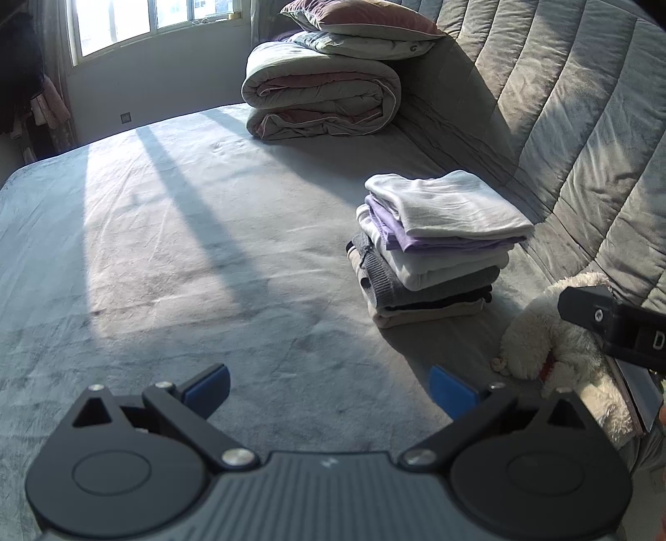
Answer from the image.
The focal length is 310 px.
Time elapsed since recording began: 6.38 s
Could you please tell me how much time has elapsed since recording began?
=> The elapsed time since recording began is 6.38 s.
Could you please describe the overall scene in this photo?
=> The photo shows a sunlit bedroom with a large bed covered in grey fabric, where a neat stack of folded clothes sits near the middle. Folded bedding and pillows are piled towards the back, and a fluffy white item lies at the right. A dark gripper with blue pads on its fingertips is visible along the bottom edge.
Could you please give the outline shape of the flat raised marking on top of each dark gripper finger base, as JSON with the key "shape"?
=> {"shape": "oval"}
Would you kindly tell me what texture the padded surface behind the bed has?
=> It has a quilted texture with stitched lines running across it.
How far does pixel (x=437, y=330) lie from the point of view of this shot, in inches? Digits only.
=> 17.7
farther from camera: pixel (x=111, y=177) or the bed sheet @ (x=166, y=233)?
=> pixel (x=111, y=177)
